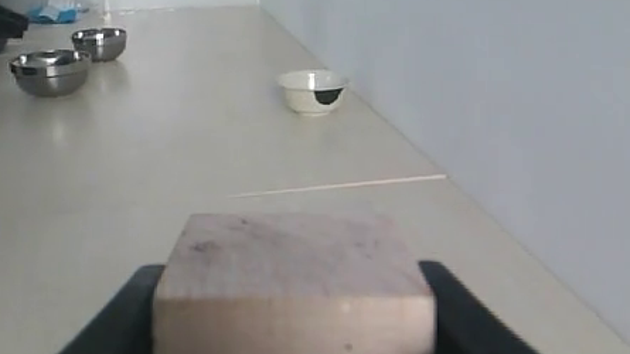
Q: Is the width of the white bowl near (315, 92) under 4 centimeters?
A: No.
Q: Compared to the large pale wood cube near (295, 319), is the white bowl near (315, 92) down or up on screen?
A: Up.
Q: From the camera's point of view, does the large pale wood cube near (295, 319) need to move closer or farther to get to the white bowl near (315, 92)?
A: Farther.
